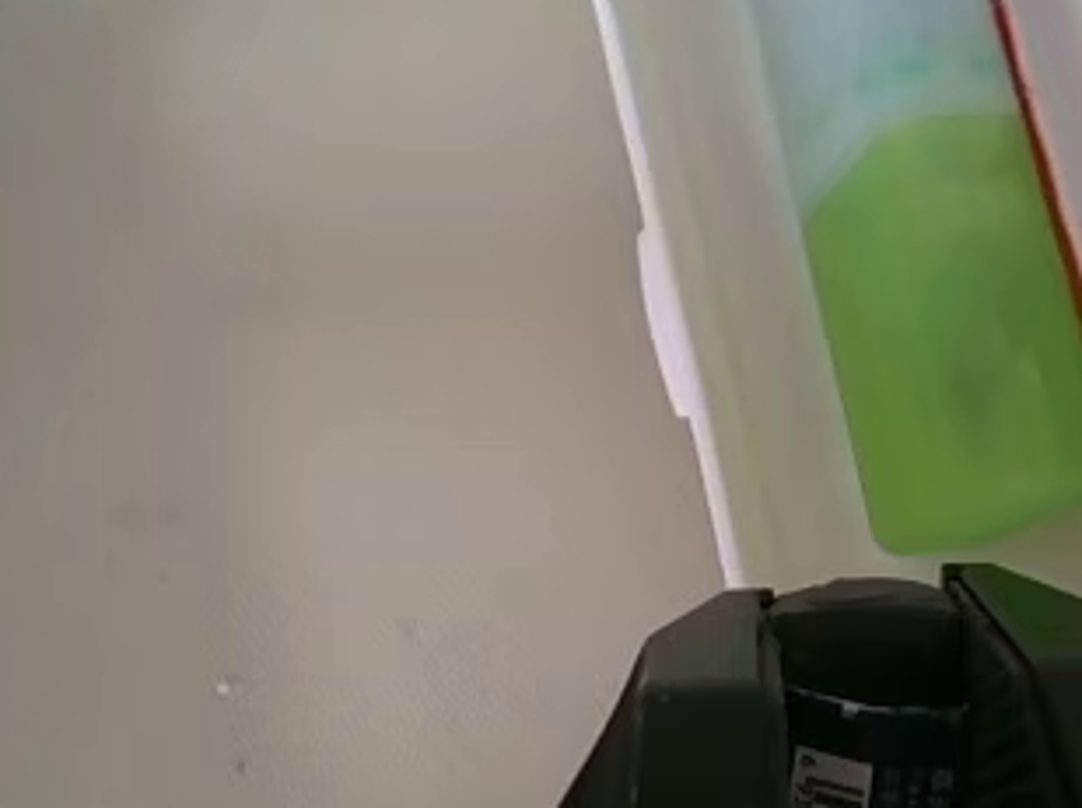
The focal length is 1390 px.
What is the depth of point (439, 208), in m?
0.163
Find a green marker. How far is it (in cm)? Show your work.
Pixel: (901, 264)
Endpoints: (780, 119), (1007, 63)
Size in the image = sqrt((1007 - 780)^2 + (119 - 63)^2) = 234 px
Actual size ≈ 2.5 cm
Distance = focal length * actual size / size in the image = 1390 * 2.5 / 234 = 14.9 cm
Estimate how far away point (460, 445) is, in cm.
15.8
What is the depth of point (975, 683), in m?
0.087
